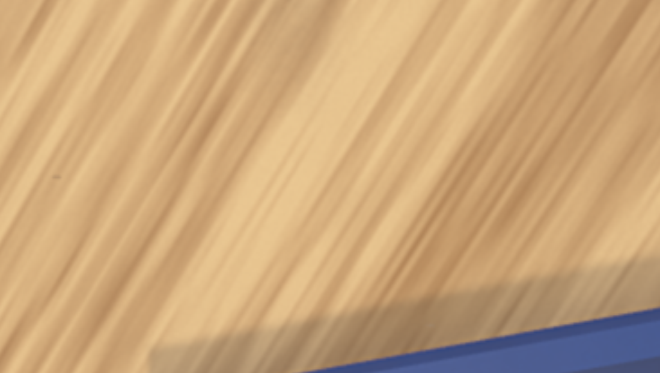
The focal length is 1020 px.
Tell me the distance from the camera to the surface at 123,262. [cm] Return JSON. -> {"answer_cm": 19.3}
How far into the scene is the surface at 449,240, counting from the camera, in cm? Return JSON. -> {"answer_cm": 18.4}
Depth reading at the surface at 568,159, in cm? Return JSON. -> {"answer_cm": 18.0}
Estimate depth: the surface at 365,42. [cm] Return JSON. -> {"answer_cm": 18.3}
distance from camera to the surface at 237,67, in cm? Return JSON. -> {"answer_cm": 18.7}
